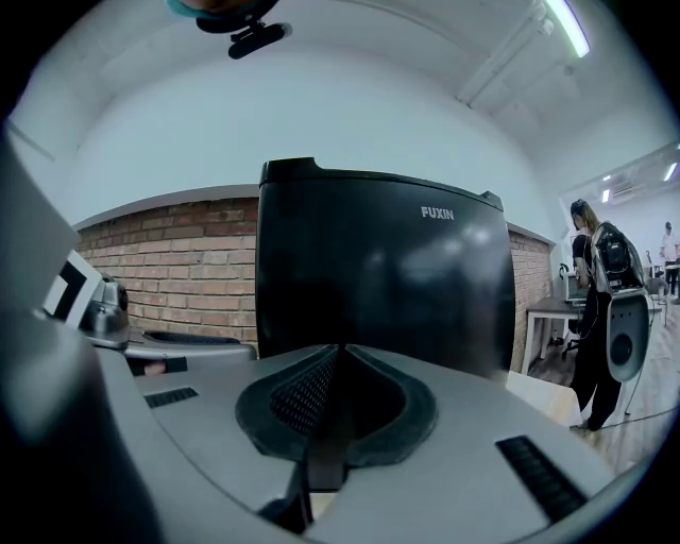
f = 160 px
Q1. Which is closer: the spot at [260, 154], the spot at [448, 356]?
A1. The closer one is the spot at [448, 356].

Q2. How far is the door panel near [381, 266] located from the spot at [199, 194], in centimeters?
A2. That's roughly 71.5 cm.

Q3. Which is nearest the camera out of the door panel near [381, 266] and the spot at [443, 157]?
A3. The door panel near [381, 266] is closer to the camera.

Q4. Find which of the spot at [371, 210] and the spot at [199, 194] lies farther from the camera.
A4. Probably the spot at [199, 194].

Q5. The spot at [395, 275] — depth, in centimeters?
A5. Its depth is about 16.0 cm.

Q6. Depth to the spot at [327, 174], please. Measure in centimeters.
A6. Roughly 16.2 cm from the viewpoint.

